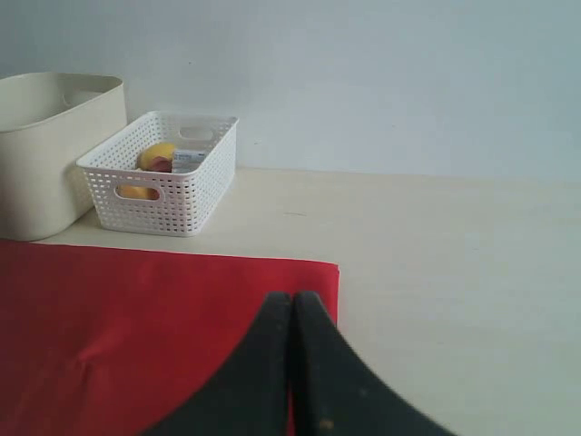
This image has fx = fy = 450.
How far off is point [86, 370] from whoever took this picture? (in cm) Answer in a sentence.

The range from the camera to point [86, 370] is 36.5 centimetres.

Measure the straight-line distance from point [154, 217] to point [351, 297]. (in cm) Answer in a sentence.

The Euclidean distance from point [154, 217] to point [351, 297] measures 25.1 centimetres.

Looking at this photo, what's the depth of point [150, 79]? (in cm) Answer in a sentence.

The distance from the camera to point [150, 79] comes out to 67.3 centimetres.

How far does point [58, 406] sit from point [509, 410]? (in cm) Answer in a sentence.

In the real scene, point [509, 410] and point [58, 406] are separated by 34.1 centimetres, point to point.

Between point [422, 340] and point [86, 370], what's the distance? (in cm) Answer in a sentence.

Going straight from point [422, 340] to point [86, 370] covers 28.7 centimetres.

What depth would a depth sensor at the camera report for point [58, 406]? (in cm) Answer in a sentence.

In this image, the depth of point [58, 406] is roughly 33.8 centimetres.

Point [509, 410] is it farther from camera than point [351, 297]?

nope

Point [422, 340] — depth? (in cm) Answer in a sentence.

From the lens, point [422, 340] is about 40.6 centimetres away.

